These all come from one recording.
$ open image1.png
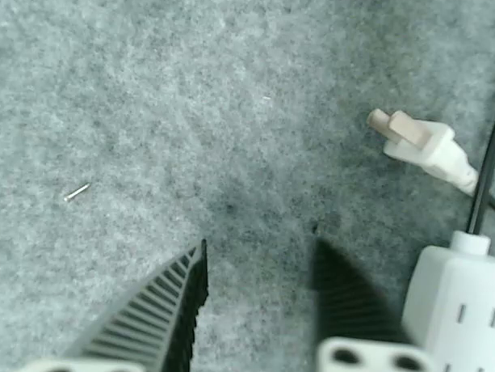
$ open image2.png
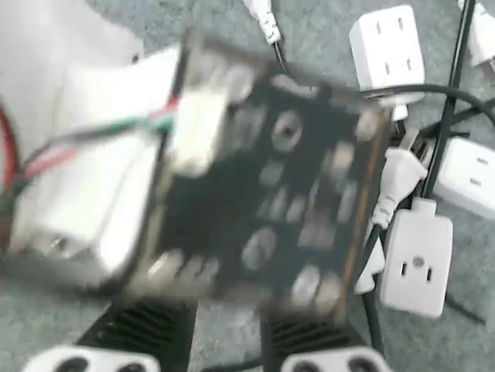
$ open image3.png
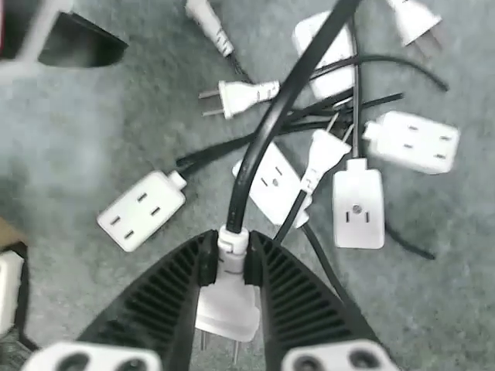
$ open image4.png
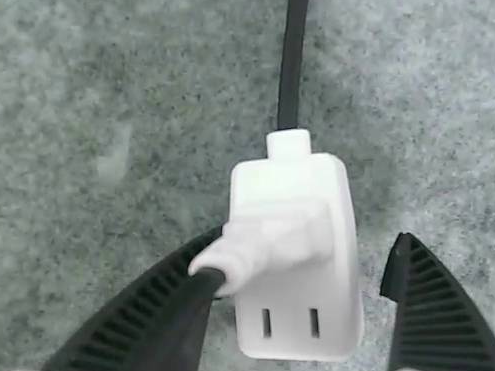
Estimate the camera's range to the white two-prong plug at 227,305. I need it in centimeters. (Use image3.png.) 13.5
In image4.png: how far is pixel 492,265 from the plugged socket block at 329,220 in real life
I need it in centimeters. 6.7
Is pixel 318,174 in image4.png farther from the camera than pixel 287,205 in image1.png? no
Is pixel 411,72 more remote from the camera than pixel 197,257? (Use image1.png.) yes
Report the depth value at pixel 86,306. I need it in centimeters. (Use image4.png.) 13.5
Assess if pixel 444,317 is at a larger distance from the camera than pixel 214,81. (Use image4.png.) no
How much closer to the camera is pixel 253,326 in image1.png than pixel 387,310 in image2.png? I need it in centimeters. 6.0
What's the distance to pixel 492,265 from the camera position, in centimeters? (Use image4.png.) 13.9
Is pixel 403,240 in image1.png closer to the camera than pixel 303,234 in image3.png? yes
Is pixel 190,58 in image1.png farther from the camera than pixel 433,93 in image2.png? no
